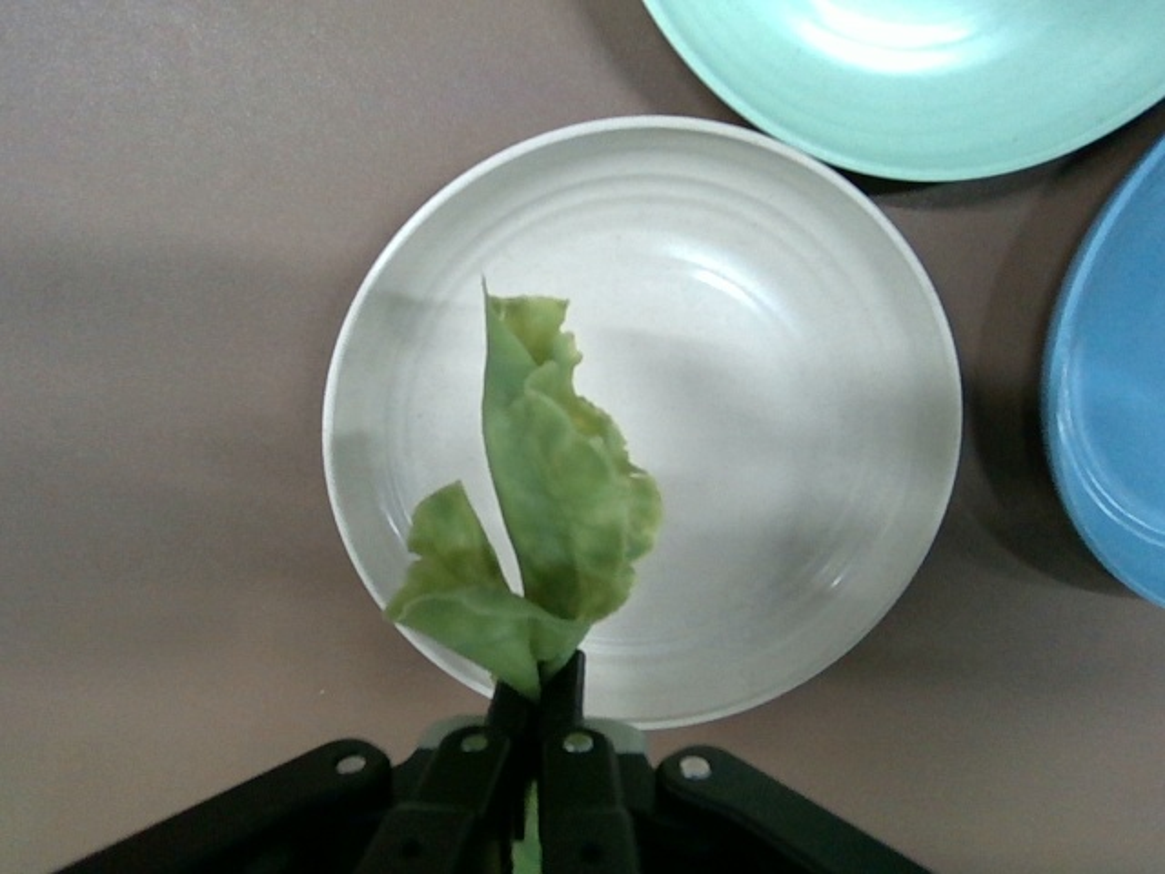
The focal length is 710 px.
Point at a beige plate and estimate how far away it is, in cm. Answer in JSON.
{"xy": [800, 439], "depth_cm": 23.6}
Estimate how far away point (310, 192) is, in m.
0.22
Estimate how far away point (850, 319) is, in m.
0.22
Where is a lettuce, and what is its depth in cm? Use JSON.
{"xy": [547, 528], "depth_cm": 14.0}
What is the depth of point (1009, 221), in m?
0.22
